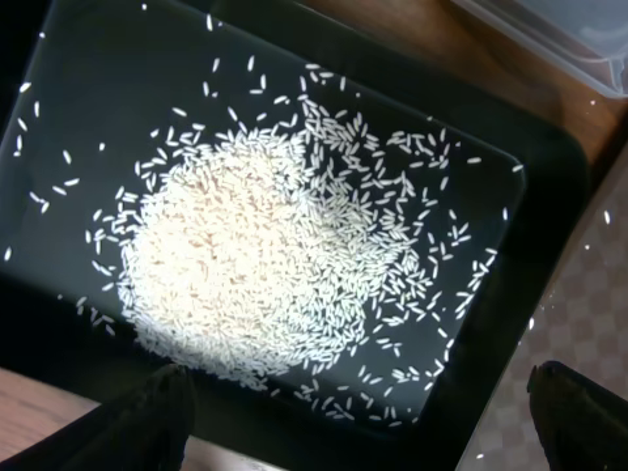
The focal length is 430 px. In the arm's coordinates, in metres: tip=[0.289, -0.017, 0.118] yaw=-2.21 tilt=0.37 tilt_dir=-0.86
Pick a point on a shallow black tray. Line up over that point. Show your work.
Shallow black tray: pixel (20, 334)
Spot straight below the gripper: (337, 279)
Error right in the image ≈ -0.150 m
Error up in the image ≈ -0.022 m
Image right, in the arm's axes = (cos(yaw), sin(yaw)) = (cos(-2.21), sin(-2.21)) = (-0.597, -0.803)
Image up, in the arm's axes = (-sin(yaw), cos(yaw)) = (0.803, -0.597)
Move = error right · image right + error up · image up = -0.150 · (-0.597, -0.803) + (-0.022) · (0.803, -0.597) = (0.072, 0.134) m
New position = tip + move = (0.289, -0.017) + (0.072, 0.134) = (0.361, 0.117) m
Length of the move = √(0.072² + 0.134²) = 0.152 m
Already lined up (within 0.02 m)? 0.152 ≥ 0.02, so no
